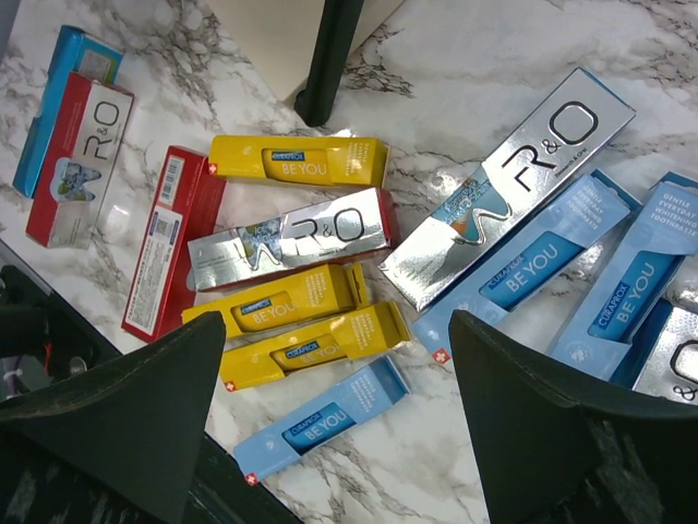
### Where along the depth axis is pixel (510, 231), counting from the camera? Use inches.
About 11.5 inches

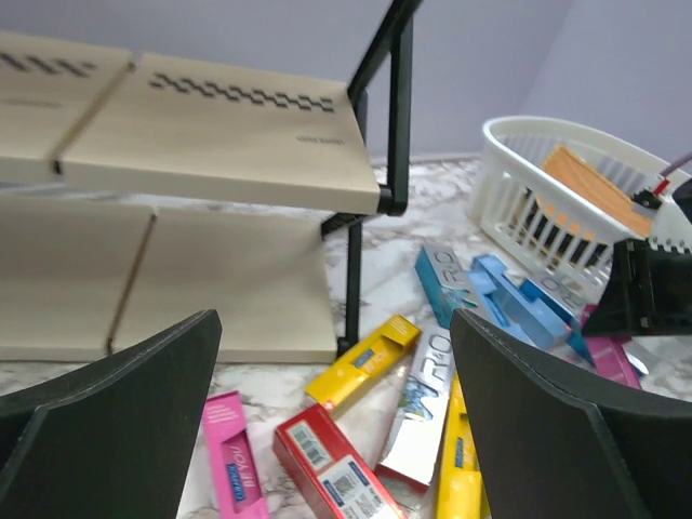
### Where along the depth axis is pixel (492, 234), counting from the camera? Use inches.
About 28.6 inches

